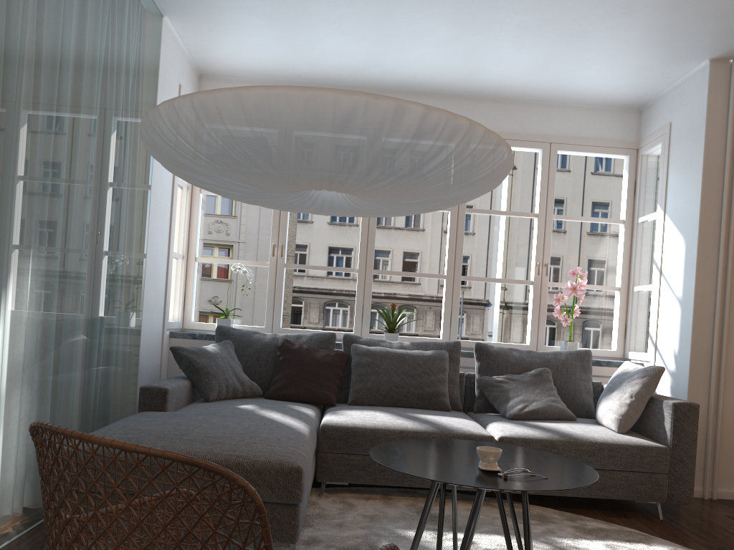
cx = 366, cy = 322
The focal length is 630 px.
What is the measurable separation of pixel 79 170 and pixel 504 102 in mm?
3313

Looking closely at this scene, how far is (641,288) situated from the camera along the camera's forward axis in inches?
188

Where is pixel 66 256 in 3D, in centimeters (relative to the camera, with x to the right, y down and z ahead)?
(-135, -30, 284)

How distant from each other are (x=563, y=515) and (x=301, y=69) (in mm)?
3499

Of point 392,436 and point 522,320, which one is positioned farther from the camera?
point 522,320

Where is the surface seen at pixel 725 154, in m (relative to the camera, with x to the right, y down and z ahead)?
(2.28, -1.07, 4.04)

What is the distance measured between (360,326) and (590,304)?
50.3 m

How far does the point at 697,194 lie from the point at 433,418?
7.41 ft

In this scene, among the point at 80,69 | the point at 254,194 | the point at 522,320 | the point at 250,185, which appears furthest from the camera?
the point at 522,320

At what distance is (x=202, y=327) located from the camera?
4.89m

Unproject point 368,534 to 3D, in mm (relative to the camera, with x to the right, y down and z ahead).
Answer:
(5, 957, 2858)

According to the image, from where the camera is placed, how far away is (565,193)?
52.9 m

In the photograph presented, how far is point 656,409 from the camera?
362cm

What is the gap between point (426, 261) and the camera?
59.0 m

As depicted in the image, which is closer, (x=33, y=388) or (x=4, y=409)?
(x=4, y=409)

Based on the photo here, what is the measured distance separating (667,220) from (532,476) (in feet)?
9.87

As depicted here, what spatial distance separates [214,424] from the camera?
117 inches

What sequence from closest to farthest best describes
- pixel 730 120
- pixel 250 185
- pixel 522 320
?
1. pixel 250 185
2. pixel 730 120
3. pixel 522 320

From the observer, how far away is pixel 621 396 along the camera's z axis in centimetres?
373

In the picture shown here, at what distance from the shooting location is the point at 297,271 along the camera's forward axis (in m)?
61.9

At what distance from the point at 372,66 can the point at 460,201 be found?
2.32m

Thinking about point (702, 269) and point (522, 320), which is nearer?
point (702, 269)

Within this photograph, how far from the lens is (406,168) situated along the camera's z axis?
2.12m
